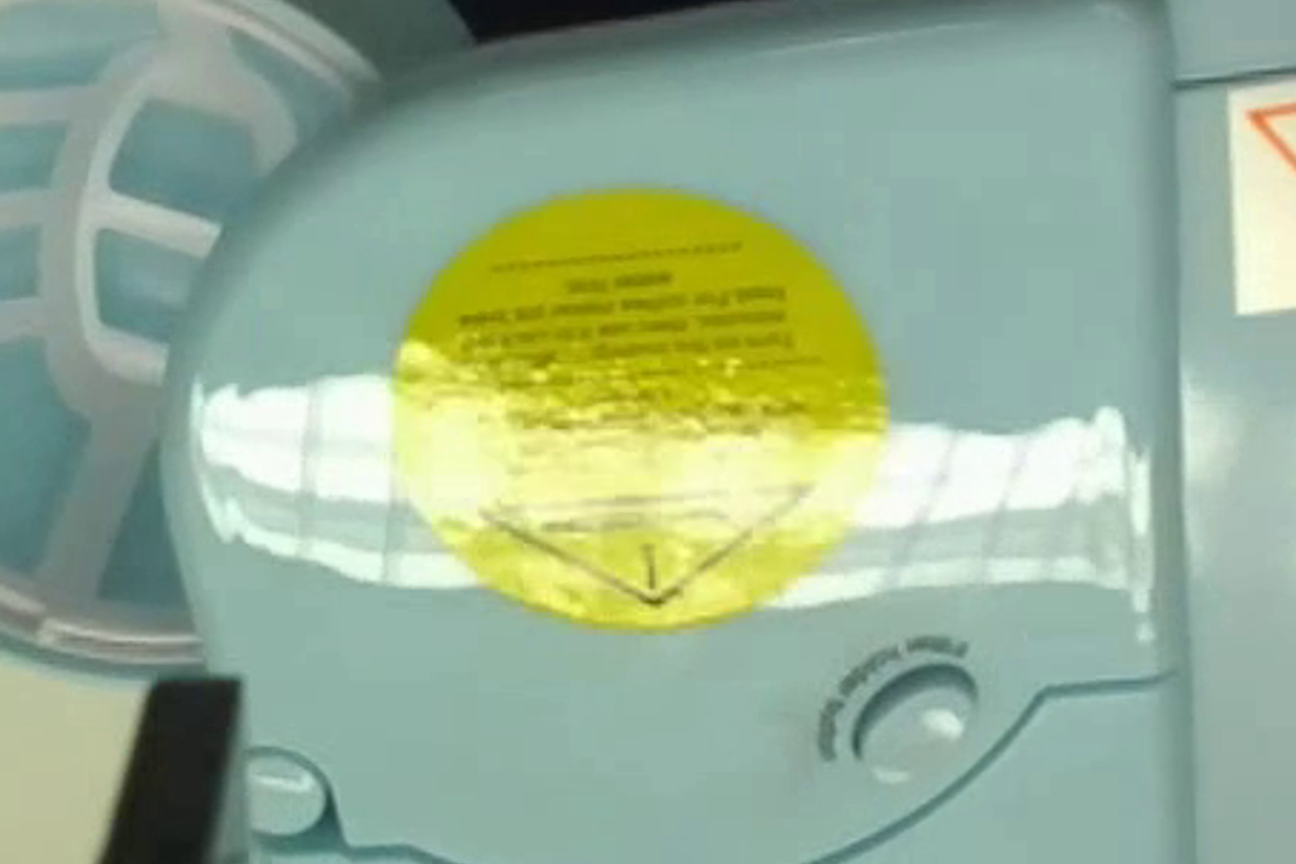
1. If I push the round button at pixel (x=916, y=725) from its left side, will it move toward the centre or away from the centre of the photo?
Away from the centre
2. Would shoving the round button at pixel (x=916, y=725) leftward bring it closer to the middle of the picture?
Yes
